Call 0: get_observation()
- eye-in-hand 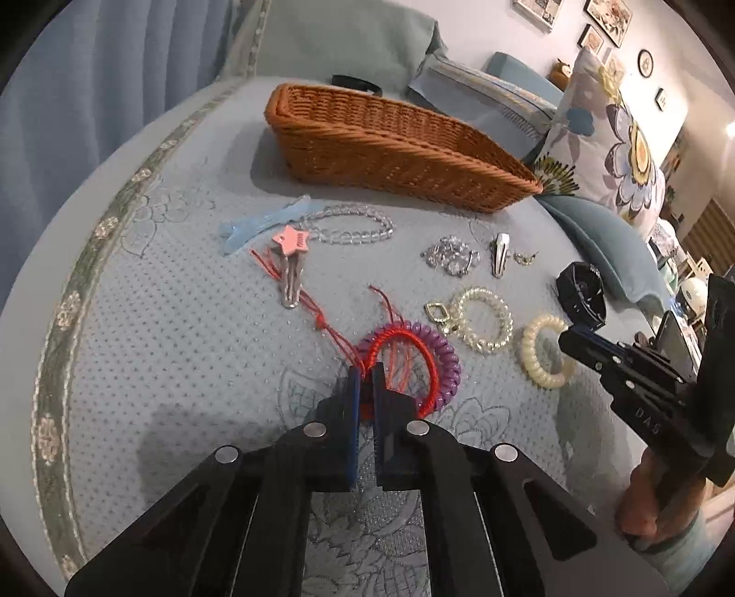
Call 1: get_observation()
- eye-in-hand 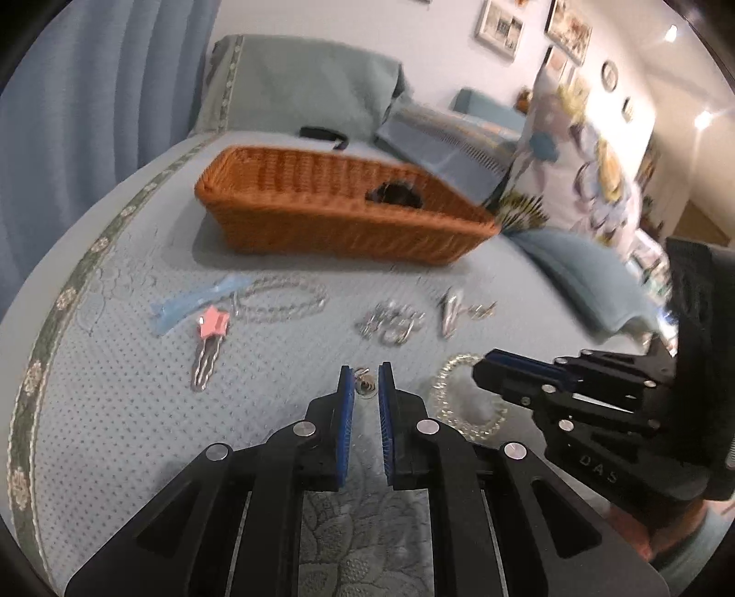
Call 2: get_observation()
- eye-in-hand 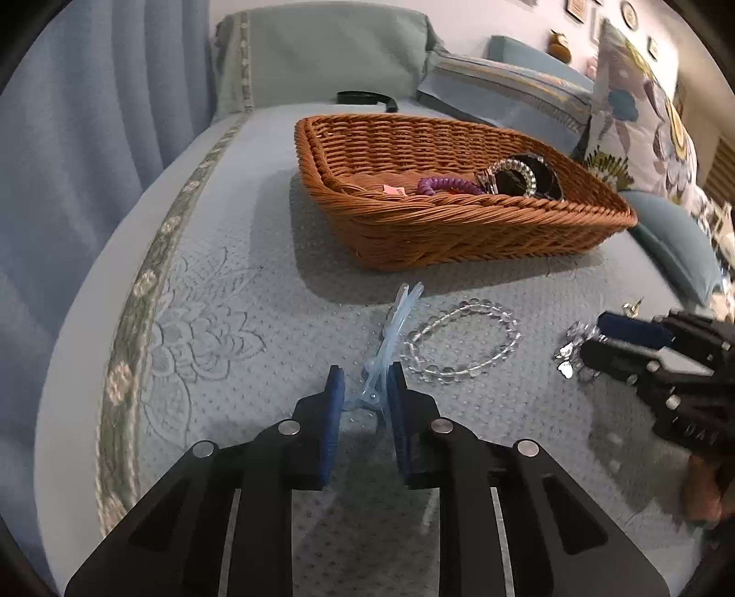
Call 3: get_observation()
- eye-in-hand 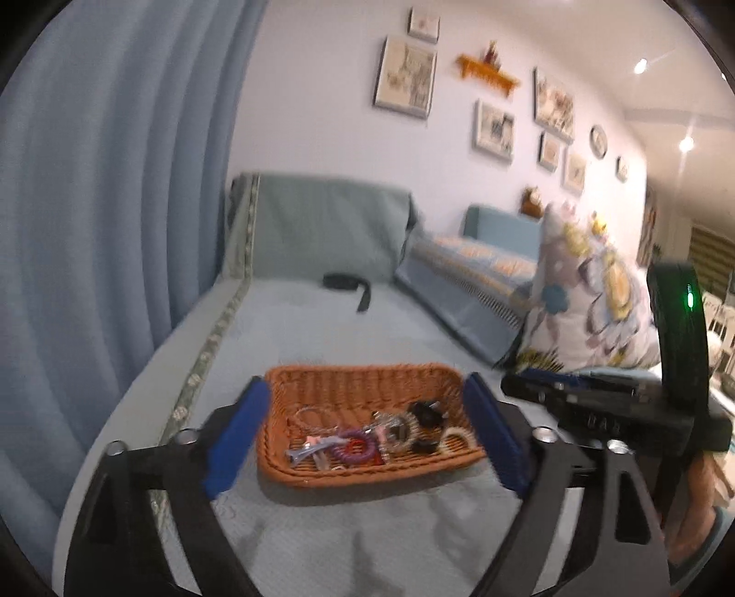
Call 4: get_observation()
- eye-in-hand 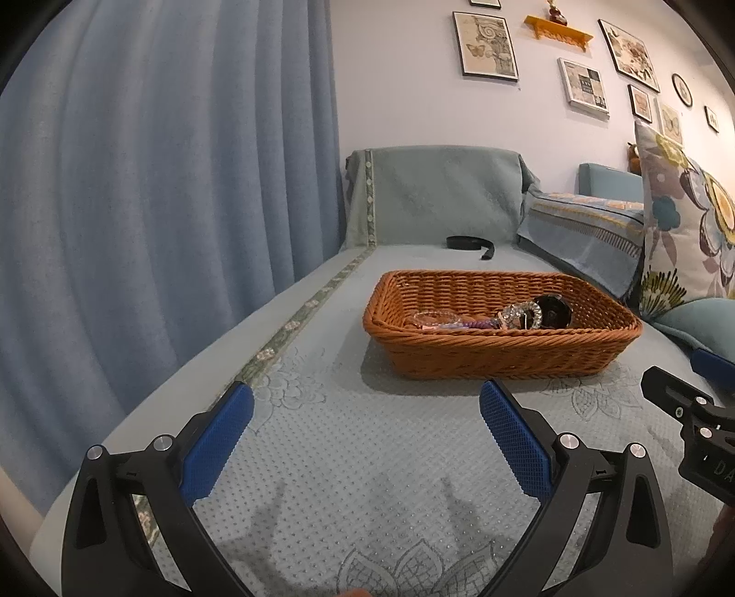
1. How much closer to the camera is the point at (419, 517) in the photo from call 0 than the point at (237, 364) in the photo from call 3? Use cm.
37.3 cm
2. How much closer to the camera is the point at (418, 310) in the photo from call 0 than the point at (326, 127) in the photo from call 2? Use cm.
5.1 cm
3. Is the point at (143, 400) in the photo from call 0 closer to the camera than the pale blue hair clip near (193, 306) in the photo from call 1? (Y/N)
Y
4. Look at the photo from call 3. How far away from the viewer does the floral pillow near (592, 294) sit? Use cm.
about 44.5 cm
